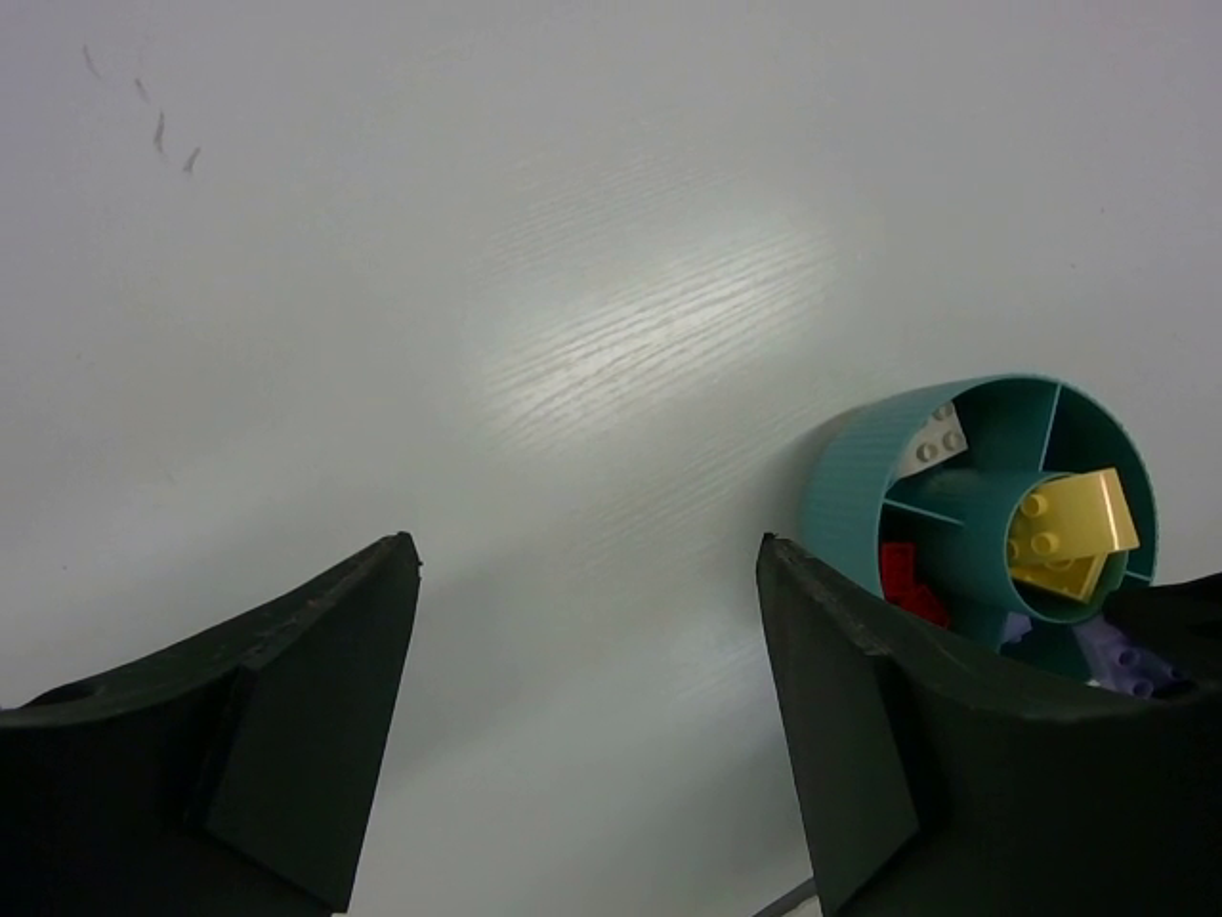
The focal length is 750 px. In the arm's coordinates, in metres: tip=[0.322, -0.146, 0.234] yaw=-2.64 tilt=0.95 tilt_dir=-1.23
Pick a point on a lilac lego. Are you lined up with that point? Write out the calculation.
Lilac lego: at (1121, 667)
Going straight down, the gripper lands at: (505, 523)
Gap right in the image ≈ 0.241 m
Gap up in the image ≈ -0.060 m
Image right, in the arm's axes = (cos(yaw), sin(yaw)) = (cos(-2.64), sin(-2.64)) = (-0.877, -0.481)
Image up, in the arm's axes = (-sin(yaw), cos(yaw)) = (0.481, -0.877)
Move = gap right * image right + gap up * image up = 0.241 * (-0.877, -0.481) + (-0.060) * (0.481, -0.877) = (-0.240, -0.063) m
New position = tip + move = (0.322, -0.146) + (-0.240, -0.063) = (0.082, -0.209) m
Distance to move = sqrt((-0.240)^2 + (-0.063)^2) = 0.248 m
Lined up (within 0.02 m)? 0.248 >= 0.02, so no
